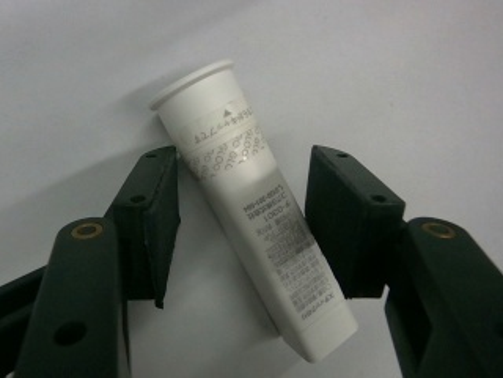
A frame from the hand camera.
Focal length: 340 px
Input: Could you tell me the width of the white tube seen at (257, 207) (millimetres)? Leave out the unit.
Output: 22
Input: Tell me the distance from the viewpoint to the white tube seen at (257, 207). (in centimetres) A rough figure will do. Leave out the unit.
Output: 9
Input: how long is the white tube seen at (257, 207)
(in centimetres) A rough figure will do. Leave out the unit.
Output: 9
